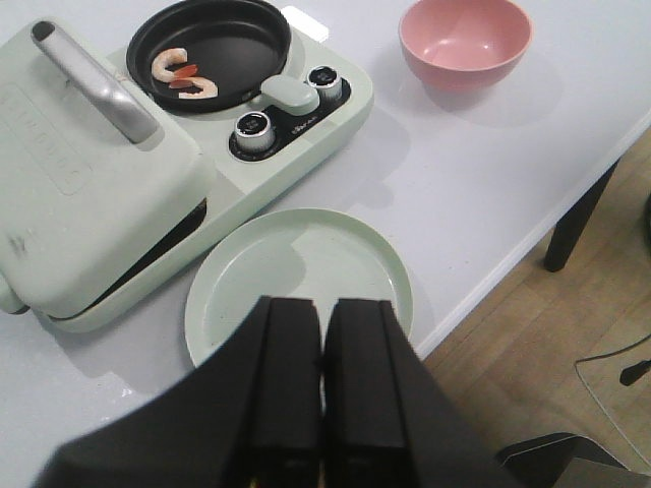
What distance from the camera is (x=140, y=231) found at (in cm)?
35.6

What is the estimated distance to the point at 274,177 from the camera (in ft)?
1.403

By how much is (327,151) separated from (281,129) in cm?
4.8

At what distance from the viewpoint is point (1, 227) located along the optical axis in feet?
1.195

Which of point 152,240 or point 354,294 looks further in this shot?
point 354,294

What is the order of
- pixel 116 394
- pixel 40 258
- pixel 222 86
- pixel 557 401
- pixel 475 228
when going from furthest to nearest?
pixel 557 401
pixel 222 86
pixel 475 228
pixel 116 394
pixel 40 258

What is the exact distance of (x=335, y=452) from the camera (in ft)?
0.242

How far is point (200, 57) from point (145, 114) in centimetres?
19.1

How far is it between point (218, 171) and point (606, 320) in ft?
3.669

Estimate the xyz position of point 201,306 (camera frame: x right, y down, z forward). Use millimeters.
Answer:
(-103, 70, 413)

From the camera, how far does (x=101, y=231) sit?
349 millimetres

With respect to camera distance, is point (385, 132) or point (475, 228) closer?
point (475, 228)

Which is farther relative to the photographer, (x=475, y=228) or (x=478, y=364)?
(x=478, y=364)

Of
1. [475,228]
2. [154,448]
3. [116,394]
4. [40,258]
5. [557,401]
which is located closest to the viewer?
[154,448]

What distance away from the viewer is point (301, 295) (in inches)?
16.58

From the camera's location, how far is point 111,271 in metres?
0.359

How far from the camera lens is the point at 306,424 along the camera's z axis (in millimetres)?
74

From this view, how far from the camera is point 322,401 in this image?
0.090 meters

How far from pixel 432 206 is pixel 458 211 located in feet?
0.077

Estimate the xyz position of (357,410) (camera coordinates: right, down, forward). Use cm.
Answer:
(0.5, 2.9, 7.6)

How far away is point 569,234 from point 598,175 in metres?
0.726

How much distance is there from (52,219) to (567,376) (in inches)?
44.49

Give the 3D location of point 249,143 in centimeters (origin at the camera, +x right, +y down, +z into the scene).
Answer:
(-6.6, -6.6, 42.8)
